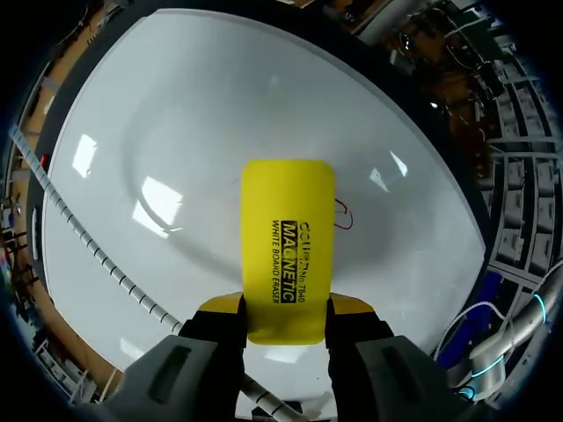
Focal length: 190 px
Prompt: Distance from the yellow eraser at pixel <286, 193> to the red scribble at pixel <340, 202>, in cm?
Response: 9.5 cm

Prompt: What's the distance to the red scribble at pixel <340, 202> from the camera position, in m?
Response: 0.165 m

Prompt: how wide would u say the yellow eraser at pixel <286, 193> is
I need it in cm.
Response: 4.3 cm

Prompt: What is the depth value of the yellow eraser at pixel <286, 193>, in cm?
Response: 8.5 cm

